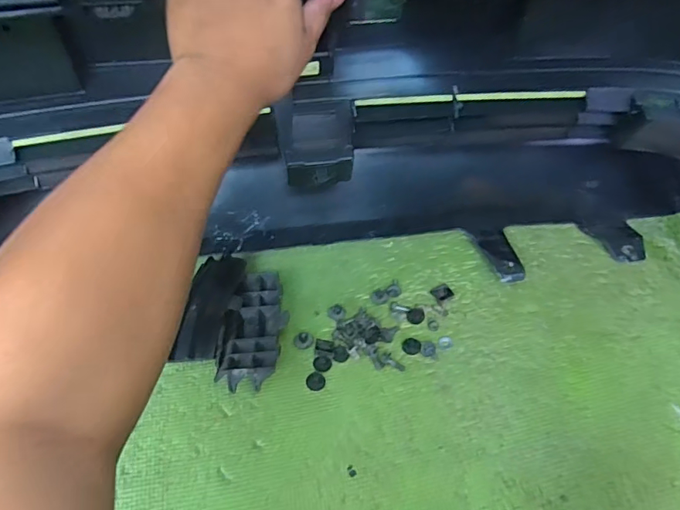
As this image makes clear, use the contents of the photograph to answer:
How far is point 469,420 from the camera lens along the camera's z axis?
470 mm

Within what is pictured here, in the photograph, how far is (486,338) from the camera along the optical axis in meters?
0.527

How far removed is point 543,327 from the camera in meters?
0.527

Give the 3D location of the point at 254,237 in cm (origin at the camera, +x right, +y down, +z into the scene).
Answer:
(-10.3, -2.1, 60.1)

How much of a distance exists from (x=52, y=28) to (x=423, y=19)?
344 millimetres

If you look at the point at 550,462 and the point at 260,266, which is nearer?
the point at 550,462

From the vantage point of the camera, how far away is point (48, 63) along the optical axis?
0.471 m

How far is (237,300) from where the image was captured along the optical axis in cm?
52.8

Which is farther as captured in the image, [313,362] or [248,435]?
[313,362]

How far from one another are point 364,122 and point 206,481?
383mm

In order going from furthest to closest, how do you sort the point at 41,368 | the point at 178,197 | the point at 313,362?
1. the point at 313,362
2. the point at 178,197
3. the point at 41,368

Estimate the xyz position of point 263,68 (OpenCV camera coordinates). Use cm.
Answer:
(-5.2, -12.6, 34.1)

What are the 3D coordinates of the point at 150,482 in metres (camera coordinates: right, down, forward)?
(-0.164, 0.197, 0.425)

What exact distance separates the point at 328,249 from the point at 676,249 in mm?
426

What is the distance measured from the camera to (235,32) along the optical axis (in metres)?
0.330

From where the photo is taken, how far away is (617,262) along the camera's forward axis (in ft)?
1.916

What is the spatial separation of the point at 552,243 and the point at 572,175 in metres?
0.112

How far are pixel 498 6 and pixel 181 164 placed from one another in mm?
384

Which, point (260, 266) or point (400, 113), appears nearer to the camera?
point (400, 113)

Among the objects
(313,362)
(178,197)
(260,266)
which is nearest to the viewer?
(178,197)

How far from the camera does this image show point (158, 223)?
25.2 centimetres

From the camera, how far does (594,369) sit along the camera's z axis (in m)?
0.494

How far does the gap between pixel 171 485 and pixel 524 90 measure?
0.524 metres
